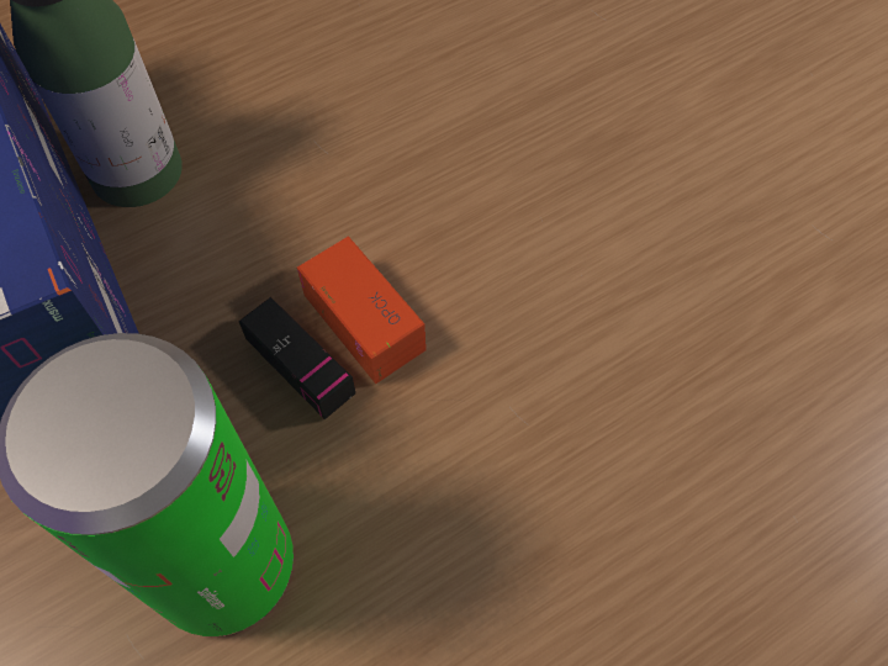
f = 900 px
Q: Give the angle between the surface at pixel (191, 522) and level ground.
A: 90 degrees
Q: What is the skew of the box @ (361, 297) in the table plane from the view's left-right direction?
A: 53 degrees
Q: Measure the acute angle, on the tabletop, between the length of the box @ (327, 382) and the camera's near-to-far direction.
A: 43 degrees
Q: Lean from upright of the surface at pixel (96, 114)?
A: 0 degrees
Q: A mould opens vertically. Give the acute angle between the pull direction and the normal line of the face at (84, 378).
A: 0 degrees
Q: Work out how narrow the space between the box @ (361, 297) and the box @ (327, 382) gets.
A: 0.9cm
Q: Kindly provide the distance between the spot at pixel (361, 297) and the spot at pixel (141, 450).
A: 15.9cm
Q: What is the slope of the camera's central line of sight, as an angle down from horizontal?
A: 61 degrees
